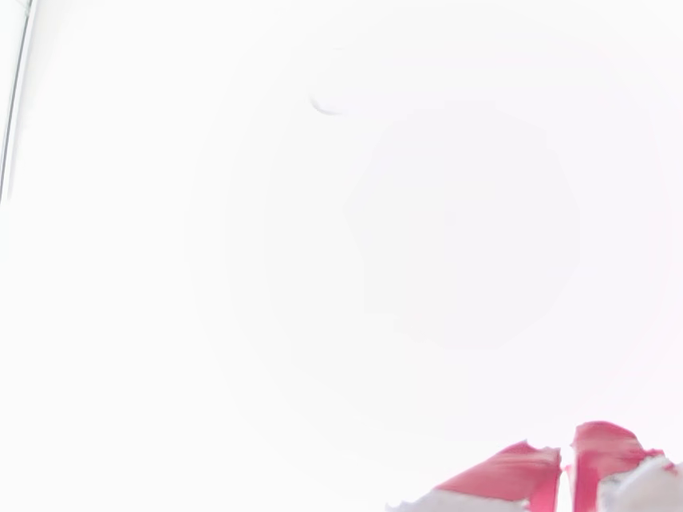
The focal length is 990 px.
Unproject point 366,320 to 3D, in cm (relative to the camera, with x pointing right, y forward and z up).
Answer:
(0.6, 24.8, -1.6)

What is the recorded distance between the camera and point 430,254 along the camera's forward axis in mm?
246

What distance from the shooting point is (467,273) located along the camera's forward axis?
0.244 meters

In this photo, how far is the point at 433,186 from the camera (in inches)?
9.69

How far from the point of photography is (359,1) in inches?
9.93

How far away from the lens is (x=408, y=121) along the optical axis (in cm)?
24.8

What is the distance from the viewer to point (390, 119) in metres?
0.249

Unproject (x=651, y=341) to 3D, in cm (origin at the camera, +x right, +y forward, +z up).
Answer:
(7.8, 24.0, -2.2)

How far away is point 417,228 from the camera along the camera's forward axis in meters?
0.246

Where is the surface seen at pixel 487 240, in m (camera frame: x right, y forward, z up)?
(0.036, 0.244, 0.004)

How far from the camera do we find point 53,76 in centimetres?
26.1

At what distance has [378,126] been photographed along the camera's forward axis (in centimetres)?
24.9
